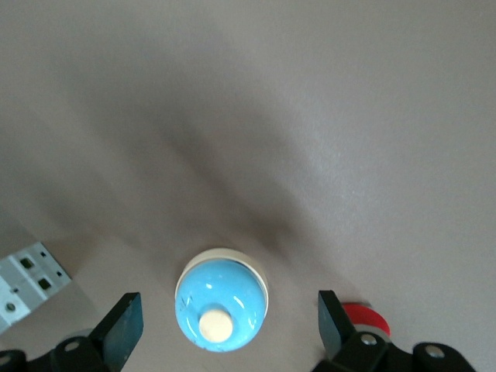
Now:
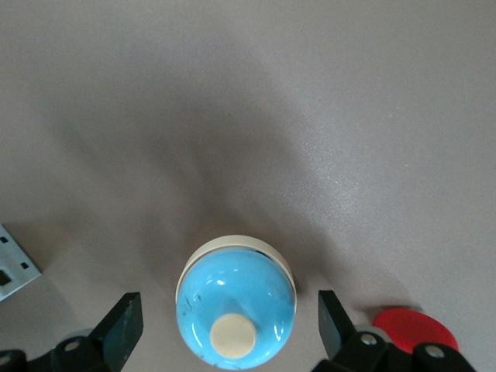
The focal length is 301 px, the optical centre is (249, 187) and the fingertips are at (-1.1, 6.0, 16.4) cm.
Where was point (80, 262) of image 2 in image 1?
[101, 270]
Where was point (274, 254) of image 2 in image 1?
[251, 263]
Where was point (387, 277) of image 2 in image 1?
[343, 279]
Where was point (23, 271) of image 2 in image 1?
[58, 278]
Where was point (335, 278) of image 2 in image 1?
[303, 279]
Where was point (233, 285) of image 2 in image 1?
[217, 288]
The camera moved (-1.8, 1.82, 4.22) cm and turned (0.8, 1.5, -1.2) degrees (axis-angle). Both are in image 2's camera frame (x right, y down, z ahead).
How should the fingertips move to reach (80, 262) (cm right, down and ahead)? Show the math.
In image 1: (101, 270)
Lens distortion: small, but the shift is too small to rely on once the turn is undone
Estimated depth ≈ 16.5 cm
Right of the camera ≈ -9.4 cm
Down from the camera ≈ 4.2 cm
Offset = (right, down, depth) - fingertips = (-9.4, 4.2, 16.5) - (-1.1, 6.0, 16.4) = (-8.3, -1.8, 0.1) cm
Would the fingertips close on that exact spot? no
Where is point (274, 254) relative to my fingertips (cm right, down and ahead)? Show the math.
In image 1: (251, 263)
Lens distortion: small
With the camera's turn undone = (251, 263) rotated by (-0.8, -1.5, 1.2) degrees = (241, 267)
Parallax in x = 241 - 274 = -33 px
Pixels from centre = 241 - 249 = -8 px
Depth = (focal length × move right - pixels from centre × move ahead) / parallax = (301 × (-1.8) - (-8) × 4.22) / (-33) = (-541.8 - (-33.76)) / (-33) = -508.04 / (-33) = 15.4 cm
Right of the camera = (x - centre x) × depth / focal length = (274 - 249) × 15.4 / 301 = 1.3 cm
Down from the camera = (y - centre y) × depth / focal length = (254 - 187) × 15.4 / 301 = 3.4 cm
Offset = (right, down, depth) - fingertips = (1.3, 3.4, 15.4) - (-1.1, 6.0, 16.4) = (2.4, -2.6, -1.0) cm
Would the fingertips close on that exact spot? no
